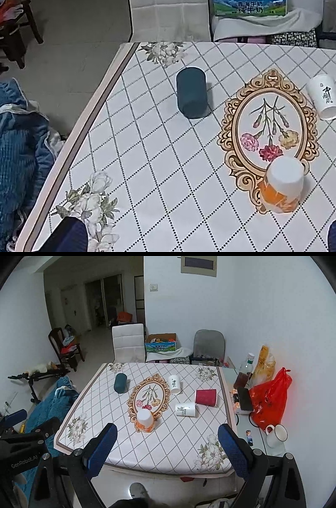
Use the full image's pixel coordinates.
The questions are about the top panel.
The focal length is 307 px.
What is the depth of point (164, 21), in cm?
153.0
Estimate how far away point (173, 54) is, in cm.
88.9
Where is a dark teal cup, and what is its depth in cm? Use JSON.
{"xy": [191, 92], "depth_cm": 68.1}
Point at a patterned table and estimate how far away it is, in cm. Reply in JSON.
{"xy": [153, 220], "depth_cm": 54.7}
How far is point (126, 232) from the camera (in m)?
0.531
